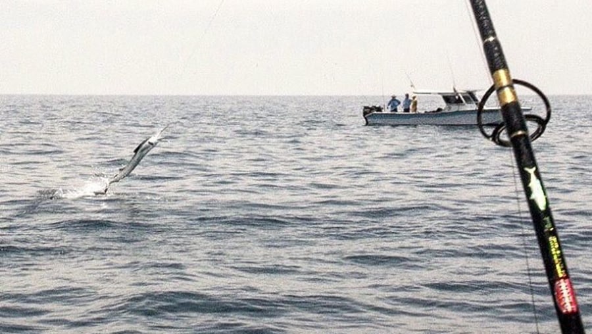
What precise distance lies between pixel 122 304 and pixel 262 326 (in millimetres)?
2001

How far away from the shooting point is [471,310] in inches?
395

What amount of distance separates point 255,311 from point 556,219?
921cm

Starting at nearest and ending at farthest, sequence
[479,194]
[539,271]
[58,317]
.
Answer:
[58,317], [539,271], [479,194]

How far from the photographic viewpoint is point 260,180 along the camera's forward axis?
24672 millimetres

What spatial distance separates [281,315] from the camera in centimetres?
977

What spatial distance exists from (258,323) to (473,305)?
2847 mm

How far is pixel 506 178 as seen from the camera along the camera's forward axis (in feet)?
82.1

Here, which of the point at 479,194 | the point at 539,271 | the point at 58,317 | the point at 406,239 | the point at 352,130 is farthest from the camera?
the point at 352,130

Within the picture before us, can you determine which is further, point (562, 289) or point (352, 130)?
point (352, 130)

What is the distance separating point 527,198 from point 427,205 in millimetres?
15981

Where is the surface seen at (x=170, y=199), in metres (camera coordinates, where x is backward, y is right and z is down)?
(-20.17, -3.17, 0.81)

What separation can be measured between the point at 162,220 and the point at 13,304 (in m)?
6.67

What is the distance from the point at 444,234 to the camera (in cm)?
1505

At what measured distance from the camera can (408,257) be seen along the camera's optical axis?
1297cm

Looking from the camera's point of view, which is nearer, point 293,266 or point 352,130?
point 293,266

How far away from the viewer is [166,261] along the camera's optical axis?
12672 millimetres

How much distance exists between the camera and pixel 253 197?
20.4m

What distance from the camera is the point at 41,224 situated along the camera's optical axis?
1602 cm

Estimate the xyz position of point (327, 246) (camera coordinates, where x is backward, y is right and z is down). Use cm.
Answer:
(-1388, 55, 137)

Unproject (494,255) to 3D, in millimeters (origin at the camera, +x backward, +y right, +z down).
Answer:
(-13188, 3277, 1462)

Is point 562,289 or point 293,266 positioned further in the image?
point 293,266

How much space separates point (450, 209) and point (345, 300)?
8566 mm
